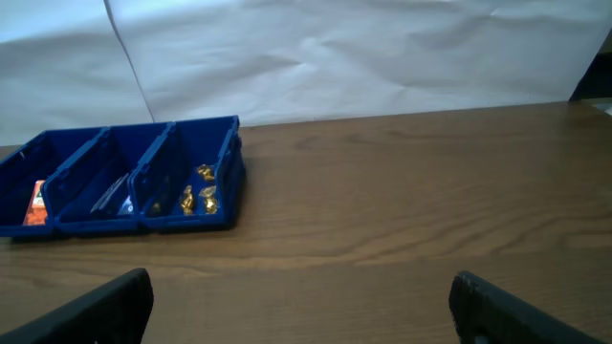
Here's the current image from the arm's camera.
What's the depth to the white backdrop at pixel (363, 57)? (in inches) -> The depth is 21.4 inches.
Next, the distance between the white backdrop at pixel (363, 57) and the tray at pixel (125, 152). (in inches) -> 16.5 inches or so.
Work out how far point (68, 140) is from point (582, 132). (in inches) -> Roughly 32.2 inches in a straight line.
